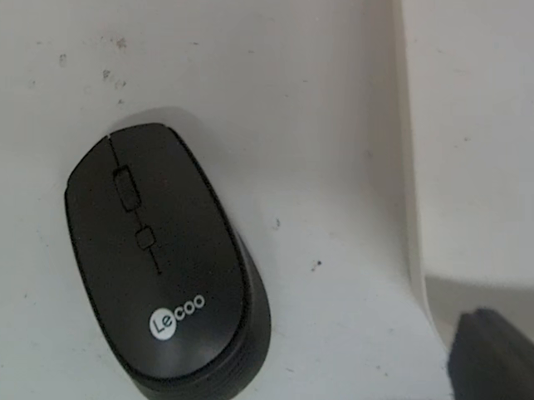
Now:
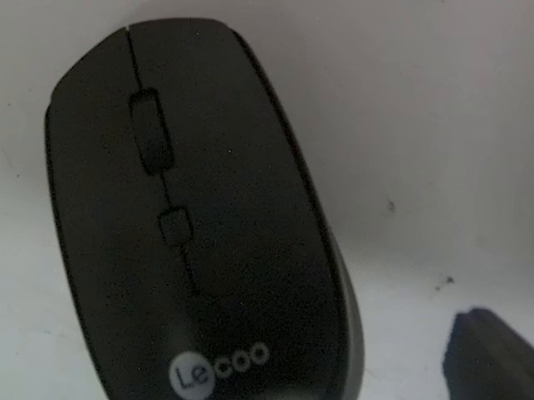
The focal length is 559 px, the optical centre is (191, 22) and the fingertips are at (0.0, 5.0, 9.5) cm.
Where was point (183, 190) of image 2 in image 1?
[148, 217]
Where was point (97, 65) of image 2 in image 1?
[92, 159]
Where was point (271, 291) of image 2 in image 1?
[203, 264]
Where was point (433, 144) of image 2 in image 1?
[295, 180]
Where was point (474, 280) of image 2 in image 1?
[333, 260]
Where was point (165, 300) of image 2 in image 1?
[143, 280]
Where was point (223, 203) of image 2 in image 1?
[171, 220]
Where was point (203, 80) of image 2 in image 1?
[154, 156]
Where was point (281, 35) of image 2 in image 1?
[198, 128]
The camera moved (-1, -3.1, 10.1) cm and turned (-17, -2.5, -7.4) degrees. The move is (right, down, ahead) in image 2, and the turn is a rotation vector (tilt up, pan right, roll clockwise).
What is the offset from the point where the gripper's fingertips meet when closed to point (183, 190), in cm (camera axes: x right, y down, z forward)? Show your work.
Same point in image 1: (148, 217)
Lens distortion: small
Without the rotation = (148, 217) rotated by (17, 2.5, 7.4) degrees = (161, 39)
Parallax in y = 39 - 190 = -151 px
Pixels from centre = 39 - 22 = 17 px
Depth = (focal length · move down - pixels from centre · move ahead) / parallax = (559 · (-3.1) - 17 · 10.1) / (-151) = (-1732.9 - 171.7) / (-151) = -1904.6 / (-151) = 12.6 cm
Right of the camera ≈ -0.2 cm
Down from the camera ≈ 3.6 cm
From the fingertips = (right, down, depth) - fingertips = (-0.2, 3.6, 12.6) - (0.0, 5.0, 9.5) = (-0.2, -1.4, 3.1) cm
Between the fingers? no
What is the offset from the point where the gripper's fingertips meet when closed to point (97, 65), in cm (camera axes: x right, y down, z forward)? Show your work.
Same point in image 1: (92, 159)
Lens distortion: small, but non-square pixels can throw off triangulation
Estimated depth ≈ 12.9 cm
Right of the camera = (x - centre x) · depth / focal length = (97 - 191) · 12.9 / 559 = -2.2 cm
Down from the camera = (y - centre y) · depth / focal length = (65 - 22) · 12.9 / 559 = 1.0 cm
From the fingertips = (right, down, depth) - fingertips = (-2.2, 1.0, 12.9) - (0.0, 5.0, 9.5) = (-2.2, -4.0, 3.4) cm
Between the fingers? no
